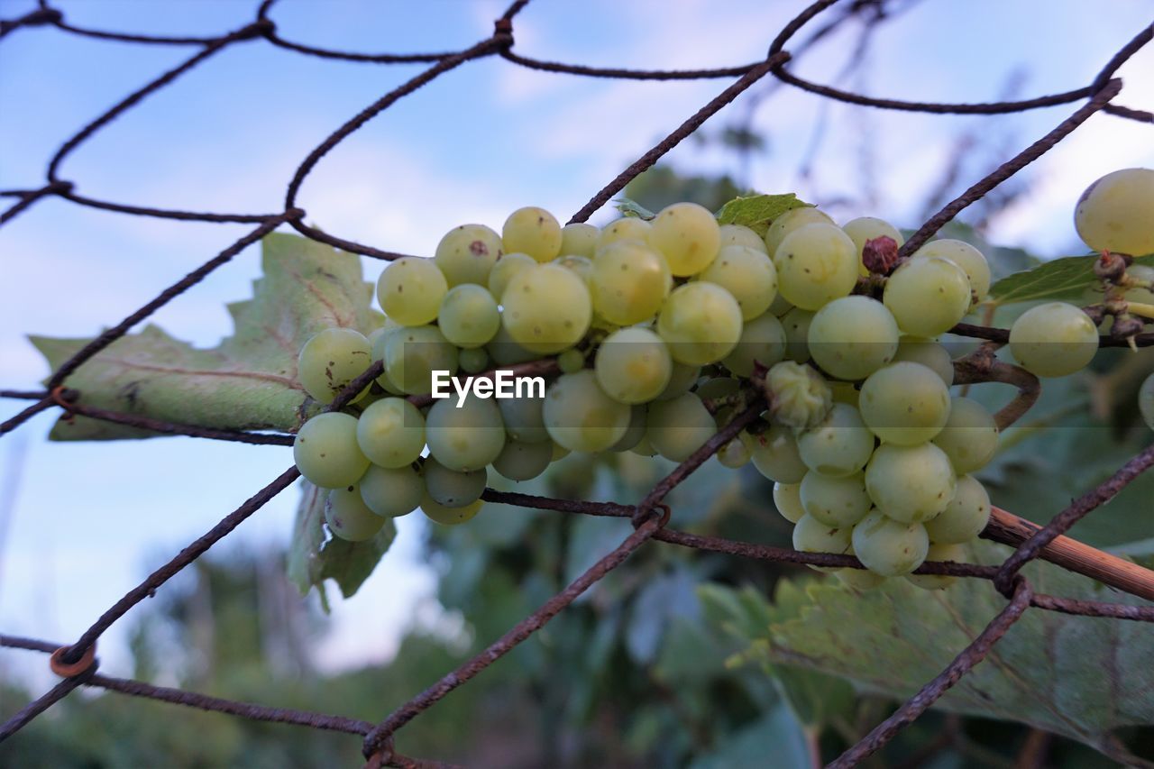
Operator: How far from the grape stem at 1002,374 is the spot at 1153,228?
A. 1.2cm B. 2.0cm C. 3.3cm
Robot: C
Operator: which one closer to camera, the spot at 1039,641 or the green grape at 853,337?
A. the green grape at 853,337 B. the spot at 1039,641
Robot: A
Operator: How far off is the small unripe grape at 927,296 from whoever took this picture?
A. 15.0cm B. 21.4cm
Robot: A
Operator: Is the spot at 949,614 farther from the camera than the spot at 342,355?
A. No B. Yes
Robot: B
Operator: depth of the grape stem at 1002,374
A. 7.5cm B. 3.4cm C. 1.6cm D. 16.2cm
Robot: D
